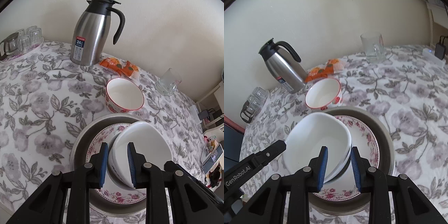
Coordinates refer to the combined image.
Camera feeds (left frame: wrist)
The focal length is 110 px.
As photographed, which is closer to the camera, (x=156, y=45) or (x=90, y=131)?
(x=90, y=131)

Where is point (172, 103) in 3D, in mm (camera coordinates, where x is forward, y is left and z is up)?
(442, -285, 42)

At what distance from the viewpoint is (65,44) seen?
41.9 centimetres

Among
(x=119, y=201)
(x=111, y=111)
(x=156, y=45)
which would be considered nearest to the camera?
(x=119, y=201)

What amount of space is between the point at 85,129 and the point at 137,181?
0.506 ft

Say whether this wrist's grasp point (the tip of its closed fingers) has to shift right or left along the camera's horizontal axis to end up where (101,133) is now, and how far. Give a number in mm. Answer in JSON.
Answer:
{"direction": "left", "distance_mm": 27}

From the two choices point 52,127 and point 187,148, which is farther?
point 187,148

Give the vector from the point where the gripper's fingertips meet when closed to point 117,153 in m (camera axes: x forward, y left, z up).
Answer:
(0.020, -0.002, -0.019)

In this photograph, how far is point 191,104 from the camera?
1.764 feet

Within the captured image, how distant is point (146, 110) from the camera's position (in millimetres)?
359

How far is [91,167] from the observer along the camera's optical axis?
7.4cm

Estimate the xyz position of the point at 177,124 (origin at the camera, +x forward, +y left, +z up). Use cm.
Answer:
(38.1, -27.1, -4.8)

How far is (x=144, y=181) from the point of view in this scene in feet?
0.201

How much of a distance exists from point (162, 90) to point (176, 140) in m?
0.226

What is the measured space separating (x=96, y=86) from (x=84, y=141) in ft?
0.633

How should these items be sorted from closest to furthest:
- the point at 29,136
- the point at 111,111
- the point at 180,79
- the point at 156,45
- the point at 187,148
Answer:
the point at 29,136, the point at 111,111, the point at 187,148, the point at 180,79, the point at 156,45

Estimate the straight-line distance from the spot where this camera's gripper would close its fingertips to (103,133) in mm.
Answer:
90

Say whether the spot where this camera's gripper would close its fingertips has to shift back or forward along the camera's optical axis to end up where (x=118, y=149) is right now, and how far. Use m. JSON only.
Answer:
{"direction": "forward", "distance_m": 0.023}

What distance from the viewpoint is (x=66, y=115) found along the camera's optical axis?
25.9cm

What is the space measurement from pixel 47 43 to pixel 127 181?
0.645m

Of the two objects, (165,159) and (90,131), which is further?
(90,131)

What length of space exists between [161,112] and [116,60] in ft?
0.883

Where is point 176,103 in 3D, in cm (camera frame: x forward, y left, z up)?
(45.7, -31.9, 4.5)

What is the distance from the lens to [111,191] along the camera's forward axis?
6.66 inches

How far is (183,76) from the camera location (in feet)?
1.646

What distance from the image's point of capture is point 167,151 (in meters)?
0.163

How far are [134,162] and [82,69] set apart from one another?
36.8 cm
